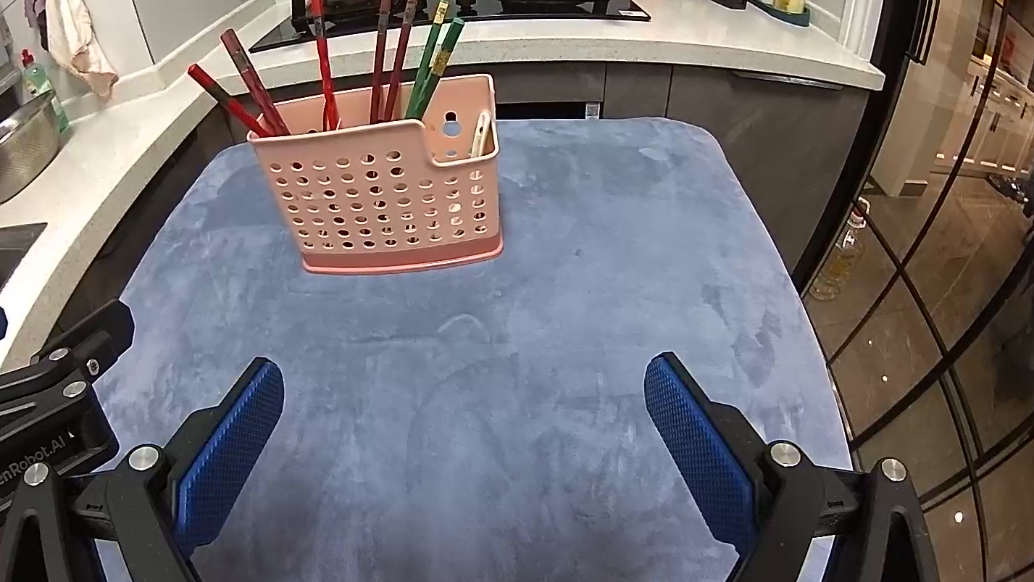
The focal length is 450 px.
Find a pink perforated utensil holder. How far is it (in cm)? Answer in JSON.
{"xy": [395, 196], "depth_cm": 33.8}
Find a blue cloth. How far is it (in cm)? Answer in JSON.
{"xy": [464, 506], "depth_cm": 24.7}
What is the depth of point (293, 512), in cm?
24.5
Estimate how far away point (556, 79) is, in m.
0.696
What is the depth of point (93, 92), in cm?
67.2
